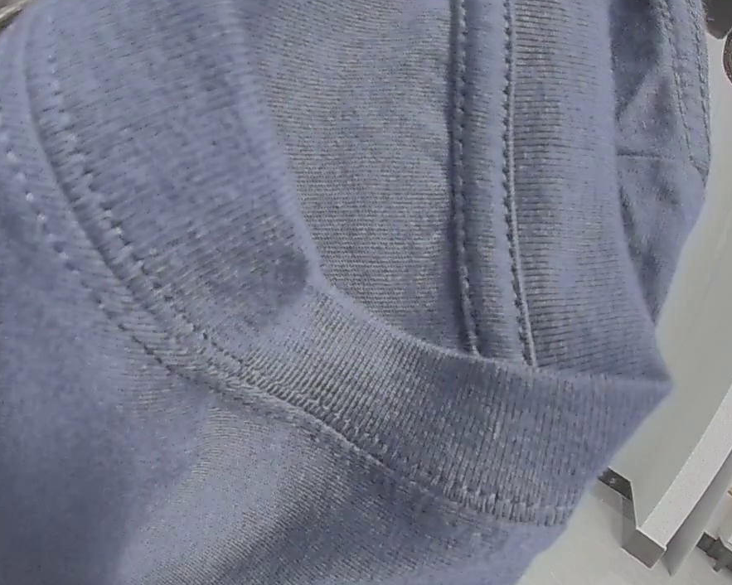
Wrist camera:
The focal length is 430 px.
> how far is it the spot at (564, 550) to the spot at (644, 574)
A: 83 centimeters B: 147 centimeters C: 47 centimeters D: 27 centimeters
C
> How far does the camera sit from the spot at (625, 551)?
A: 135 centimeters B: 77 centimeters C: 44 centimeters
A
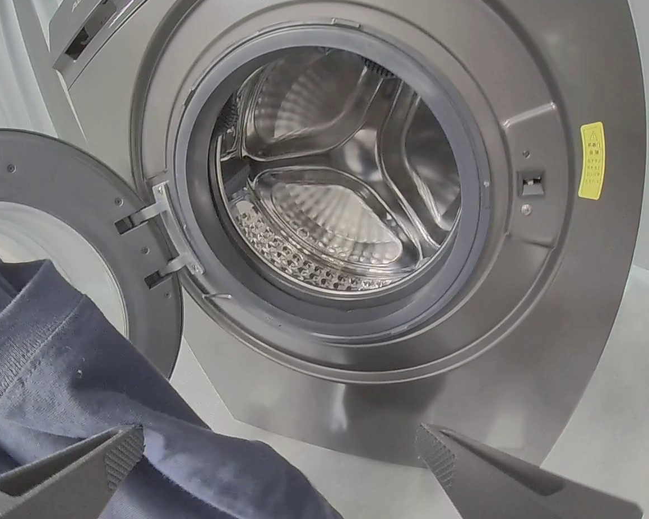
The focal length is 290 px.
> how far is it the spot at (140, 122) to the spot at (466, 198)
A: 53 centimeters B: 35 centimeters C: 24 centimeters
B
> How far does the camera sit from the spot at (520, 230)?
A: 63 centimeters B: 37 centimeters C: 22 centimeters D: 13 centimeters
C
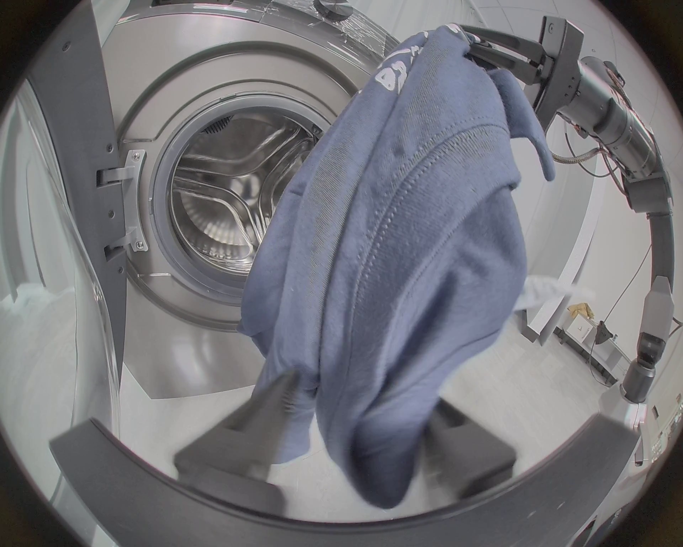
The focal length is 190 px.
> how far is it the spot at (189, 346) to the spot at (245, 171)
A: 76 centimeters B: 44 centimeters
B
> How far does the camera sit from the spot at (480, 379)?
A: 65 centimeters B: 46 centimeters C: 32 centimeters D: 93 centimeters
A
